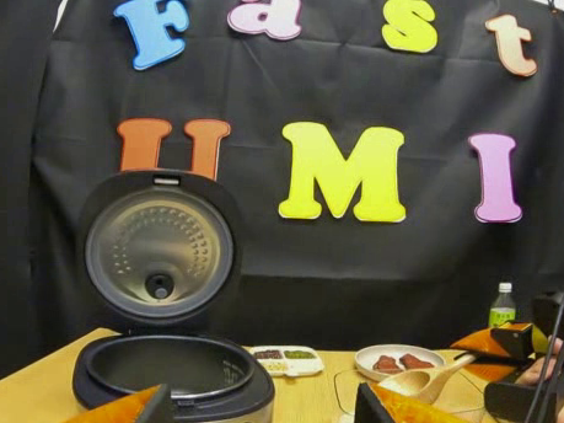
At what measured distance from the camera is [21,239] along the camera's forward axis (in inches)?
35.60

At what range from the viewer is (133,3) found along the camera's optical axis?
103.4 cm

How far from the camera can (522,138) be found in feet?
3.204

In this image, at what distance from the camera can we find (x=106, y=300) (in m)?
0.461

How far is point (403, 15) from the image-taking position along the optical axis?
1.040 metres

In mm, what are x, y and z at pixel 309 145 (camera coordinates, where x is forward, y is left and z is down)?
(1007, -70, -195)

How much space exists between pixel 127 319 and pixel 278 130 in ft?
2.295

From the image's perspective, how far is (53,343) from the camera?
94.6 cm

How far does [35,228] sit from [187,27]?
794mm

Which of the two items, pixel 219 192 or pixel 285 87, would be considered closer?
pixel 219 192

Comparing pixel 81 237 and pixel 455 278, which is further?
pixel 455 278

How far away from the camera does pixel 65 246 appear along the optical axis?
972 mm

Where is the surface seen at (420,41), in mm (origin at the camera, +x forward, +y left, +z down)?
(1036, -421, -589)

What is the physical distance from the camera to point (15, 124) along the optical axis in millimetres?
876

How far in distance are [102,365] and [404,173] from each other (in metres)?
0.883

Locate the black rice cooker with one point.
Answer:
[178, 395]

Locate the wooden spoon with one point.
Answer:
(420,379)

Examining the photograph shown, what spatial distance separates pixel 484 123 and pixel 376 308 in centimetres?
67.8

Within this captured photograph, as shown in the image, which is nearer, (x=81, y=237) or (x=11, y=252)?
(x=81, y=237)
